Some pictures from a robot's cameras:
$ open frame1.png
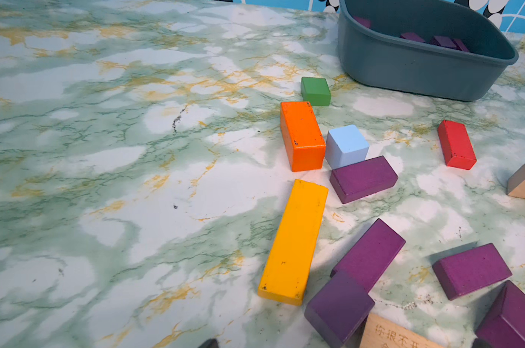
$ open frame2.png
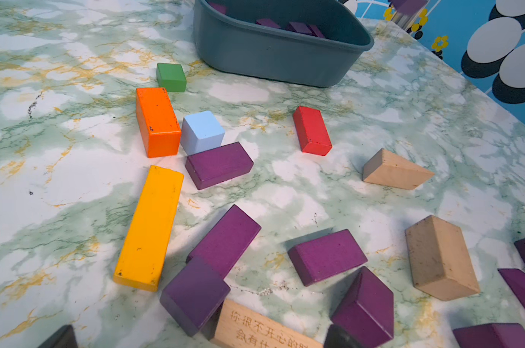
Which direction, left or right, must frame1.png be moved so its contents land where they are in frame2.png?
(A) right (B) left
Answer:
(B) left
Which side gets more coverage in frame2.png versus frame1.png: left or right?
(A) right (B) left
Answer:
(A) right
